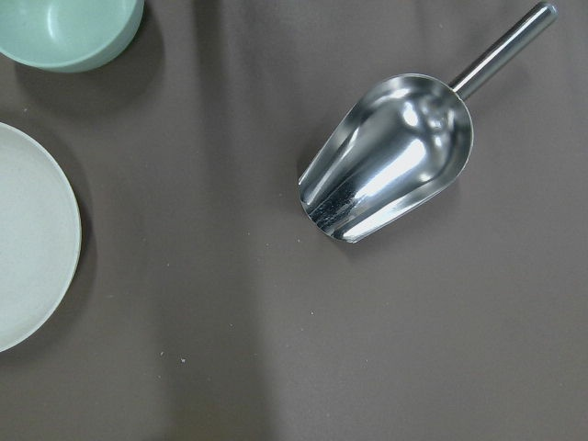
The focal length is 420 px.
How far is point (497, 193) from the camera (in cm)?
36.7
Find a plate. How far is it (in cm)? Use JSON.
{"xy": [27, 239], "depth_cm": 37.2}
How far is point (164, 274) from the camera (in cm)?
37.0
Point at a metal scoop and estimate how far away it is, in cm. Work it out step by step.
Position in the image: (391, 169)
Edge pixels: (395, 75), (470, 151)
Apparent span = √((470 − 395)² + (151 − 75)²) = 107 px
Actual span ≈ 8.4 cm
Distance from the camera = focal length × actual span ÷ apparent span = 420 × 8.4 ÷ 107 = 33.0 cm
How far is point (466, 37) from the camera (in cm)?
37.3
